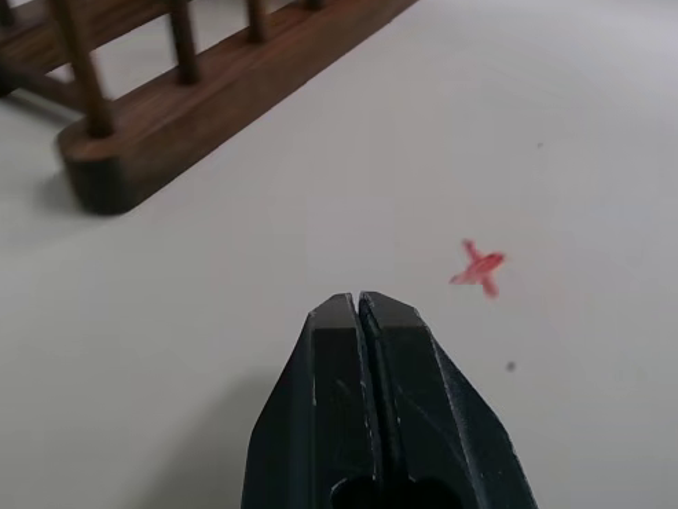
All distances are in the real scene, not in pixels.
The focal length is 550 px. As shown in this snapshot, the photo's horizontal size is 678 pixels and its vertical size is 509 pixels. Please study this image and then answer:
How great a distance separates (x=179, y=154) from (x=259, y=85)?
0.043m

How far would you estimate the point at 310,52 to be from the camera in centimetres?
21.2

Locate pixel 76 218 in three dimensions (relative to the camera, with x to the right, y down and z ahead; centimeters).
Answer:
(-7.9, -1.1, 15.8)

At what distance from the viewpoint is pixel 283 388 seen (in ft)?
0.240

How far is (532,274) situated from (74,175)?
130 mm

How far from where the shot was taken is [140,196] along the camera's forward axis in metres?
0.161

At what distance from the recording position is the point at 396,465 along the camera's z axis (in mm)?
60

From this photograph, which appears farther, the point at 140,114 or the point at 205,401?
the point at 140,114

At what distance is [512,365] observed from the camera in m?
0.126

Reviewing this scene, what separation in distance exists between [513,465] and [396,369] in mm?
18

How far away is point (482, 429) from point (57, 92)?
0.184 meters

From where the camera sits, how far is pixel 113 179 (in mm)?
152

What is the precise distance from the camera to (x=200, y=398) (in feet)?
0.378

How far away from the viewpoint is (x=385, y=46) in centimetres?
24.2

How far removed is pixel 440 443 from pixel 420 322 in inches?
0.89

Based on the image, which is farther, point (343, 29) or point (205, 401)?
point (343, 29)

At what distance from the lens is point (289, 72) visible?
0.205m

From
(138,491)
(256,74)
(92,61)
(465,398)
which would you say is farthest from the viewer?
(256,74)

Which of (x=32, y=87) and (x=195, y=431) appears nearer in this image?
(x=195, y=431)

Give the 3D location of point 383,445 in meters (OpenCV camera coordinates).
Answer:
(0.005, 0.022, 0.063)

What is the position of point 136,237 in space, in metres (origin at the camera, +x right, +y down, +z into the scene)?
(-0.058, -0.005, 0.154)

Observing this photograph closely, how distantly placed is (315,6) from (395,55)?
0.132 ft

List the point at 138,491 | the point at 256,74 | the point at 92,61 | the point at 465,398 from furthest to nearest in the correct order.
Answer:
the point at 256,74 > the point at 92,61 > the point at 138,491 > the point at 465,398
